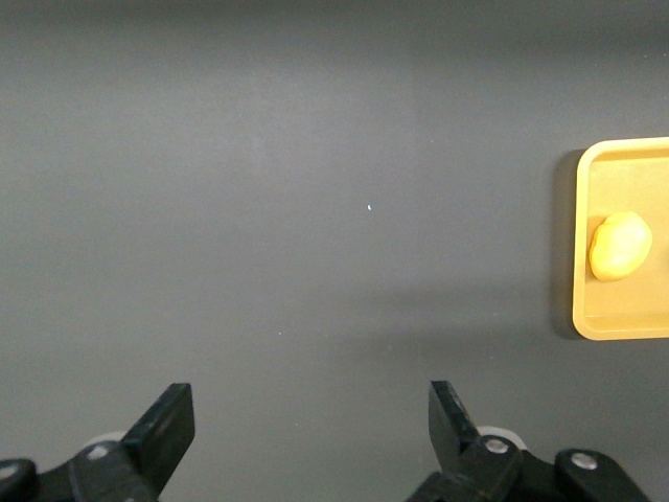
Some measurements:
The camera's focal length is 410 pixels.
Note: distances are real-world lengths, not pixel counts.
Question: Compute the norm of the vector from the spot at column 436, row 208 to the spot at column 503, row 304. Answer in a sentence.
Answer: The actual distance between the spot at column 436, row 208 and the spot at column 503, row 304 is close to 166 mm.

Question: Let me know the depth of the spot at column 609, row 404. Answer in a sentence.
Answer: From where the picture was taken, the spot at column 609, row 404 is about 584 mm away.

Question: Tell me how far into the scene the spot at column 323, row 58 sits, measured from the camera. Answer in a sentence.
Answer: The spot at column 323, row 58 is at a depth of 526 mm.

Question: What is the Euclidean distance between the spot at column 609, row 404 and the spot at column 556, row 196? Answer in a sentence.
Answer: The straight-line distance between the spot at column 609, row 404 and the spot at column 556, row 196 is 316 mm.

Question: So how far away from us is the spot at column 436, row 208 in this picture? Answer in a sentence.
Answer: The distance from the camera to the spot at column 436, row 208 is 550 mm.

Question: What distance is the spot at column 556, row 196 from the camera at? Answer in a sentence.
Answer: Seen from the camera, the spot at column 556, row 196 lies at a depth of 543 mm.

